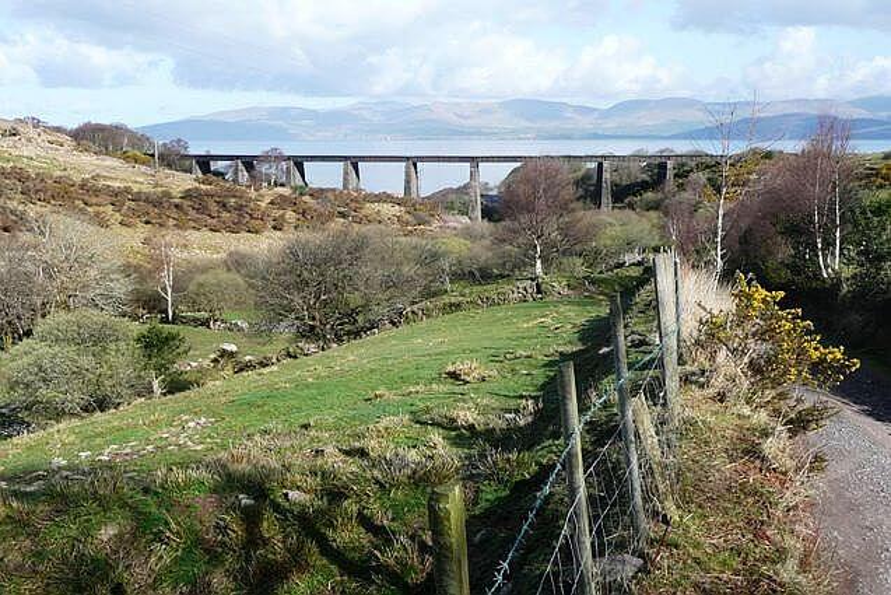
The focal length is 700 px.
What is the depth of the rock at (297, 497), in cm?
723.8
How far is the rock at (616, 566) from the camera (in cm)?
462.1
